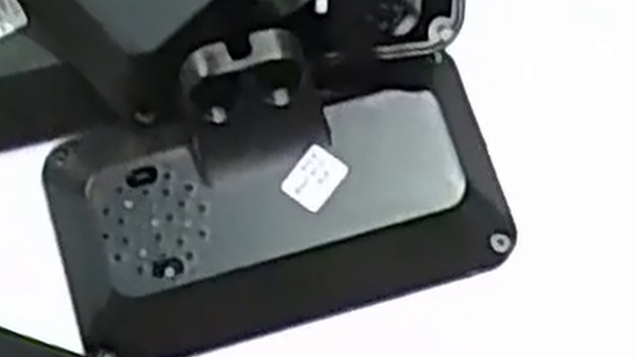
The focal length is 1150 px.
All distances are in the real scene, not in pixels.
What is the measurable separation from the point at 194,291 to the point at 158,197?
0.035 meters

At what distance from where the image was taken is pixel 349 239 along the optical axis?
0.399 m

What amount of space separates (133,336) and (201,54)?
0.100 m

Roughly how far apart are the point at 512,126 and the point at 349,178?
0.138 metres

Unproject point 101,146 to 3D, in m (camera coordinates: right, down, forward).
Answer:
(-0.078, -0.012, 0.415)

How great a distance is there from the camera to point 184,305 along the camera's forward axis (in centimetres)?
39.2

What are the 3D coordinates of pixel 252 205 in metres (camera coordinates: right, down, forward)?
(-0.023, 0.010, 0.398)

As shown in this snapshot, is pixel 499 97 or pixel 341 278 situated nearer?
pixel 341 278

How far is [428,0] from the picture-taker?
0.420 m

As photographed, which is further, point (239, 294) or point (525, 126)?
point (525, 126)

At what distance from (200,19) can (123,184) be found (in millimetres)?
63

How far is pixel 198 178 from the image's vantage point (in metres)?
0.399

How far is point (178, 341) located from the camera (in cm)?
39.7

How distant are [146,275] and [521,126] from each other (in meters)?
0.204

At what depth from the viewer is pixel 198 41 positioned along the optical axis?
0.396m

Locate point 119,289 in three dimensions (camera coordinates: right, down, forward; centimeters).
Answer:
(-6.8, 3.8, 39.0)

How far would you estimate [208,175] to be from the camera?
0.399 m

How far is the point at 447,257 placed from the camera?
0.403 metres

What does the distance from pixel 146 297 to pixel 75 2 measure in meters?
0.106

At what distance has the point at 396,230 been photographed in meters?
0.400
